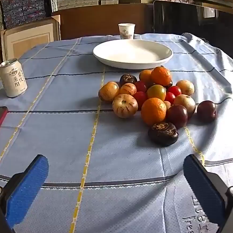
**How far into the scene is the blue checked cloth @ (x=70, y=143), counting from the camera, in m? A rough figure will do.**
0.26

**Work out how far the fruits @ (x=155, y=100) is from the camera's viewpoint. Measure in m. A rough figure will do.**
0.26

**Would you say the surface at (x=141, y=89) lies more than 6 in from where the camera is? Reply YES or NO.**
YES

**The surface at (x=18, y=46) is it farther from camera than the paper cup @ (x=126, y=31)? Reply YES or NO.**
YES

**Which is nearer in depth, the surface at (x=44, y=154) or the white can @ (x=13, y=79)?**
surface at (x=44, y=154)

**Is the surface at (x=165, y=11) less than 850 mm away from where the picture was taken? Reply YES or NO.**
NO

